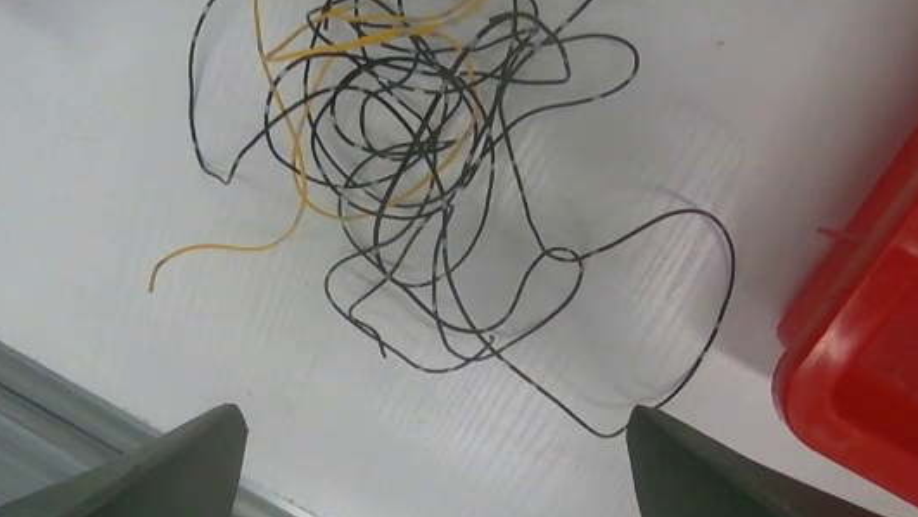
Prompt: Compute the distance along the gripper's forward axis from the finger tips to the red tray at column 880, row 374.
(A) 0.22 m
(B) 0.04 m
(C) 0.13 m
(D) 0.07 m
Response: (D) 0.07 m

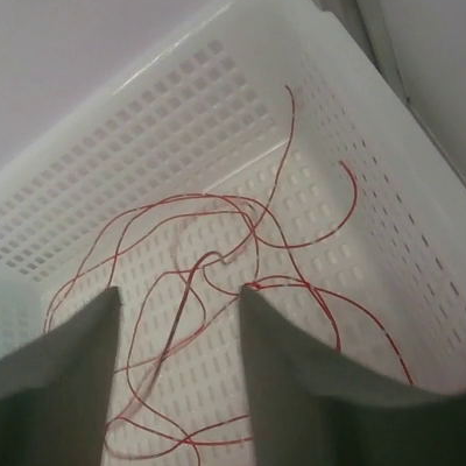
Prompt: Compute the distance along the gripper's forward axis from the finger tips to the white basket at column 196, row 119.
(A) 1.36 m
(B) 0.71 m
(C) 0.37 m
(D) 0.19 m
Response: (D) 0.19 m

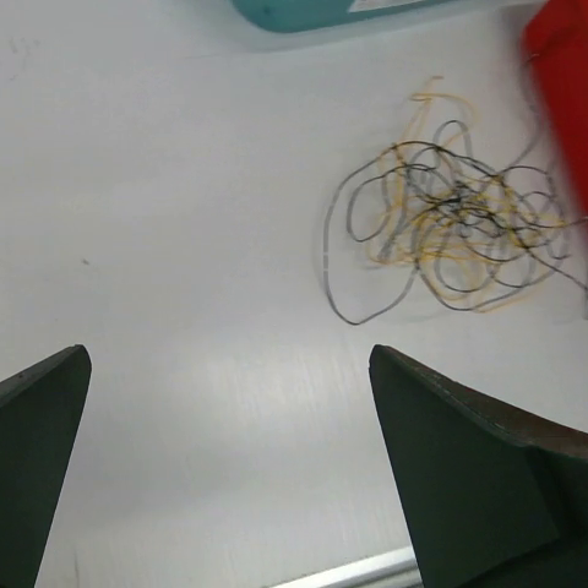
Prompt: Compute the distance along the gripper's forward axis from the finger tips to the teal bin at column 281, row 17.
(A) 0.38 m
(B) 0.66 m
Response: (A) 0.38 m

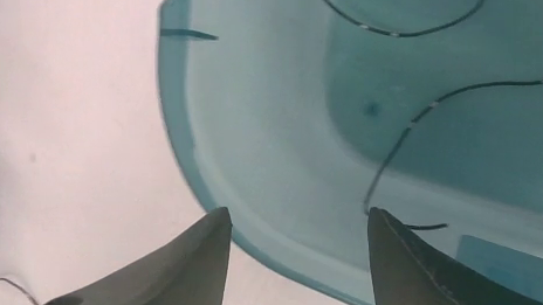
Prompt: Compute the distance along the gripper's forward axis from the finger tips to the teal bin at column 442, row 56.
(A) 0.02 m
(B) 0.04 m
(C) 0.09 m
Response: (C) 0.09 m

